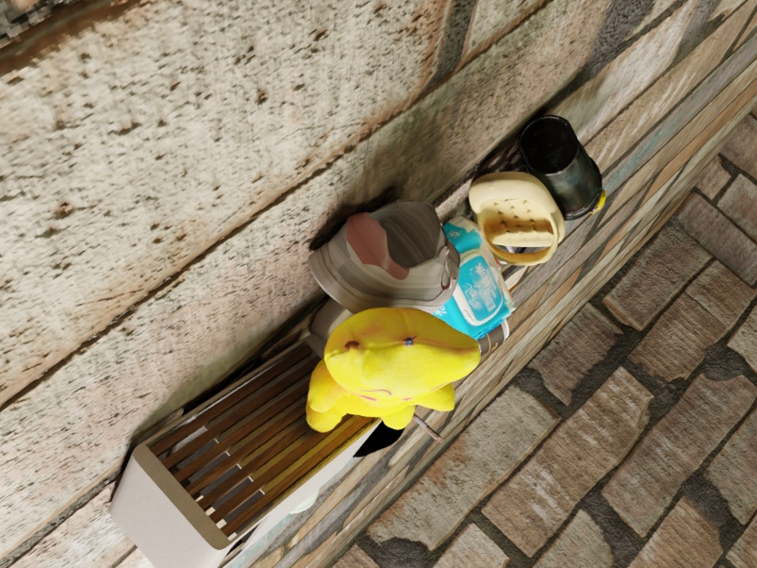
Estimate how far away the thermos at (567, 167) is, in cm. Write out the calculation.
Opposite edges: (531, 121), (591, 213)
Real size parallel to the image plane ≈ 13.7 cm
Apparent size = sqrt((591 - 531)^2 + (213 - 121)^2) = 110 px
Focal length ≈ 870 px
Distance = focal length * real size / apparent size = 870 * 13.7 / 110 = 108.4 cm
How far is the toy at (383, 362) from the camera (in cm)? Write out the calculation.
Opposite edges: (316, 365), (477, 365)
Real size parallel to the image plane ≈ 14.3 cm
Apparent size = 477 - 316 = 161 px
Distance = focal length * real size / apparent size = 870 * 14.3 / 161 = 77.3 cm
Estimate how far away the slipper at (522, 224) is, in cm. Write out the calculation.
Opposite edges: (475, 218), (563, 218)
Real size parallel to the image plane ≈ 10.8 cm
Apparent size = 563 - 475 = 88 px
Distance = focal length * real size / apparent size = 870 * 10.8 / 88 = 106.8 cm
